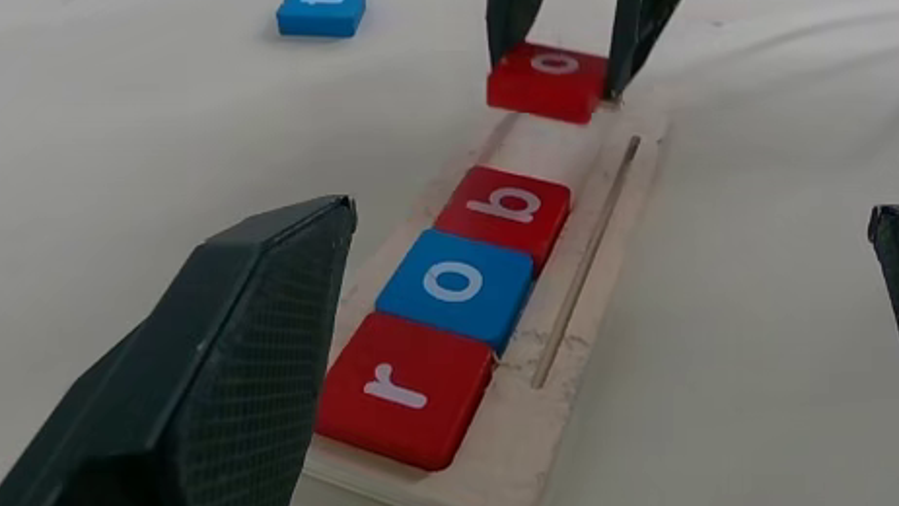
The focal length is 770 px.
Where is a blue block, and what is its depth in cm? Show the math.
Location: (464, 287)
Edges: (401, 264), (523, 306)
Span in pixels = sqrt((523 - 401)^2 + (306 - 264)^2) = 129 px
Actual span ≈ 3.1 cm
Distance from the camera = focal length * actual span / span in pixels = 770 * 3.1 / 129 = 18.5 cm
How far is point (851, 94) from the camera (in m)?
0.291
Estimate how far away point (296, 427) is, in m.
0.080
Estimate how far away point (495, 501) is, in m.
0.141
